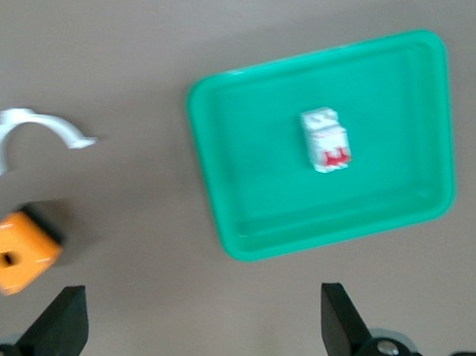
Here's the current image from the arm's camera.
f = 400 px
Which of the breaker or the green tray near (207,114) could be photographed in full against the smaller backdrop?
the breaker
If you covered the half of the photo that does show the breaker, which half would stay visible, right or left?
left
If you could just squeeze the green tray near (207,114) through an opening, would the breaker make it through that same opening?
yes
